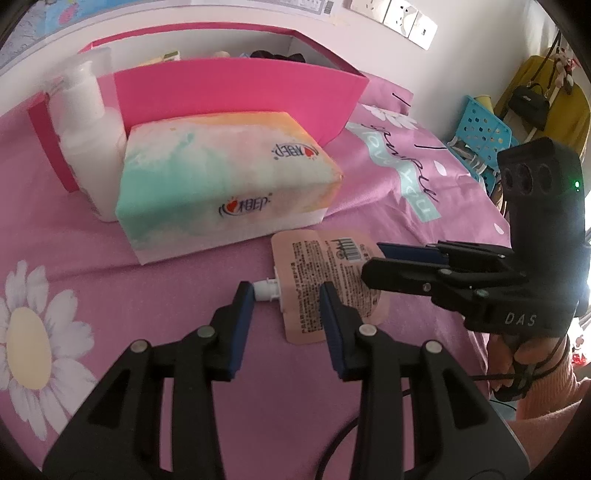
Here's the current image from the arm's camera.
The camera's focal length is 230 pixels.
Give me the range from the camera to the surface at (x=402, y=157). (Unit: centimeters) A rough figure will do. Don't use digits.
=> twenty-seven centimetres
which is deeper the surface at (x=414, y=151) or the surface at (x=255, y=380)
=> the surface at (x=414, y=151)
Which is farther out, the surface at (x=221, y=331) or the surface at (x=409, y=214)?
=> the surface at (x=409, y=214)
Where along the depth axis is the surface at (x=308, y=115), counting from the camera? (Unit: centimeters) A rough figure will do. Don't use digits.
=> nineteen centimetres
